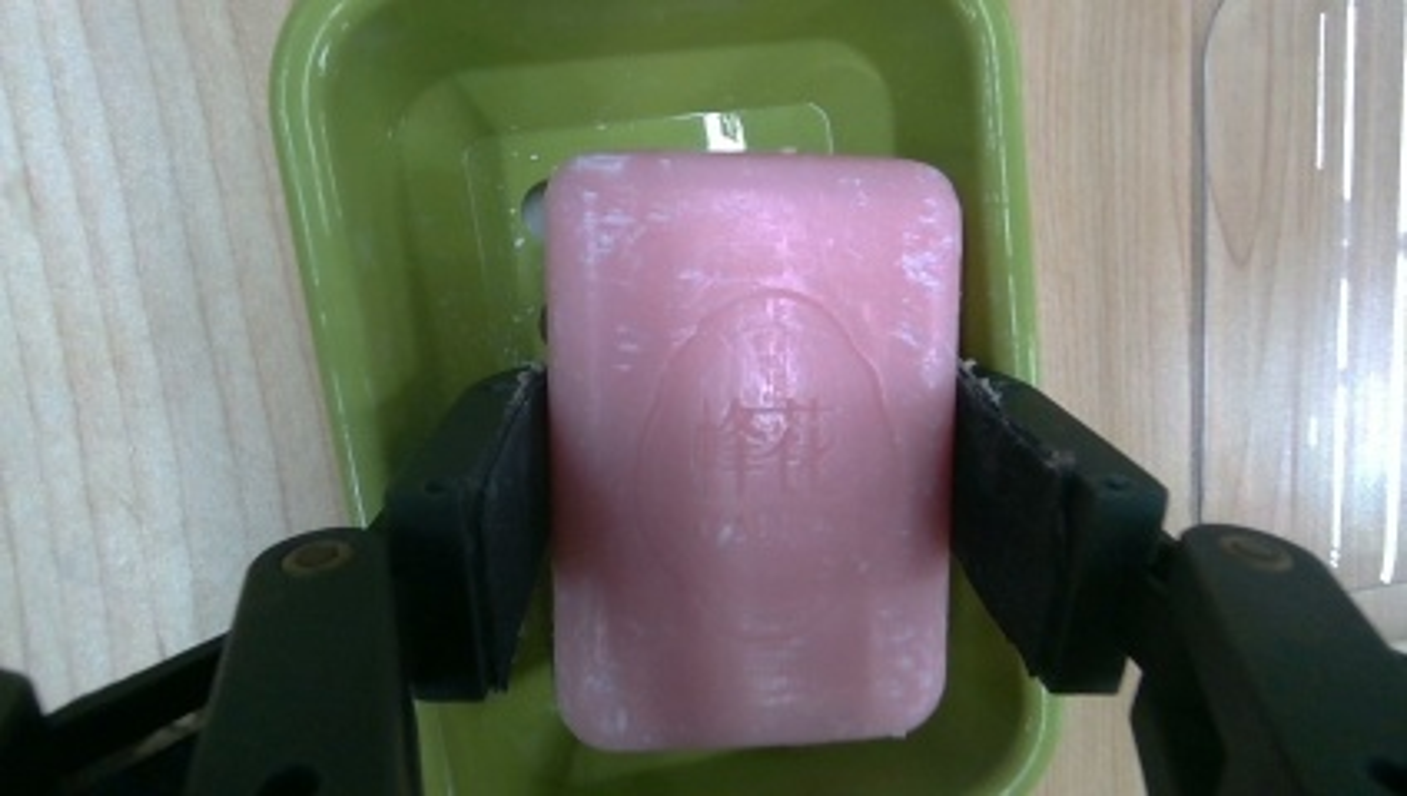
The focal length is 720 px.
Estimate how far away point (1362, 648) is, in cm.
5.4
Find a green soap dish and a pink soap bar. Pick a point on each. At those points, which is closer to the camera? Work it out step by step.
Green soap dish: at (443, 94), depth: about 9.8 cm
Pink soap bar: at (754, 270), depth: about 7.2 cm
Comparison: 7.2 < 9.8
Closer to the camera: pink soap bar
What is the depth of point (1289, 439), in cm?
14.9
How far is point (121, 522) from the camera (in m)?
0.116
